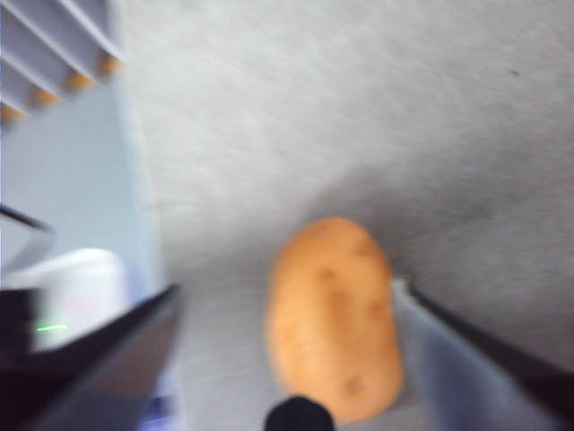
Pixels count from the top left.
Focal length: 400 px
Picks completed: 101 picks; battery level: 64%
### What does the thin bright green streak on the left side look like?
A small glowing light

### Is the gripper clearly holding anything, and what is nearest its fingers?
It isn't clearly gripping anything, but an orange, spotted, potato-like object sits between its open fingers.

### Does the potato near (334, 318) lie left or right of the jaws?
Right

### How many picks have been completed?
101 picks

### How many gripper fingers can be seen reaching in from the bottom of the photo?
Two

